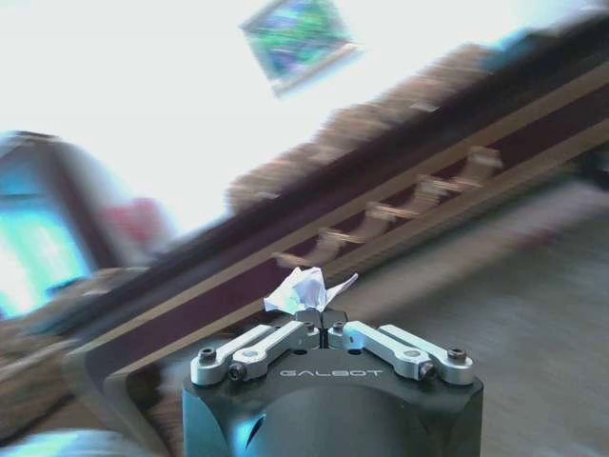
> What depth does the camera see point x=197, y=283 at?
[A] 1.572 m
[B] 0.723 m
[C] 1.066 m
B
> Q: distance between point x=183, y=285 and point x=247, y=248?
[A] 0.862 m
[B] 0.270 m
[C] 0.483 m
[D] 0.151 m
D
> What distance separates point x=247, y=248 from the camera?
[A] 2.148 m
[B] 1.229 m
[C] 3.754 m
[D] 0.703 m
D
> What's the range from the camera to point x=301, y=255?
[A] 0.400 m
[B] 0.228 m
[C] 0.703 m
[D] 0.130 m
C
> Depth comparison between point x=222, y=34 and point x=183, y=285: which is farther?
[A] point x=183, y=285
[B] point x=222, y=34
B
